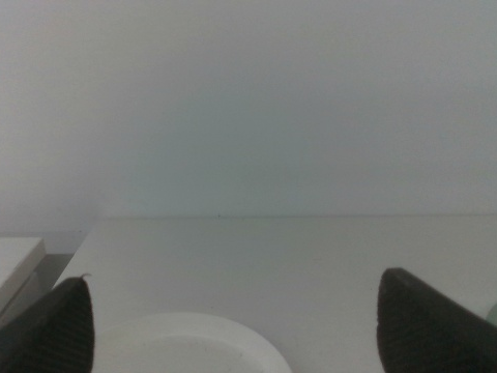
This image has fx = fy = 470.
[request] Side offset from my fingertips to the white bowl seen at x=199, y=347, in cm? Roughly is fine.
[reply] 2 centimetres to the left
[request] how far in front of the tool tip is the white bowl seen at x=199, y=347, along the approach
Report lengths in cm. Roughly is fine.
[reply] 23 centimetres
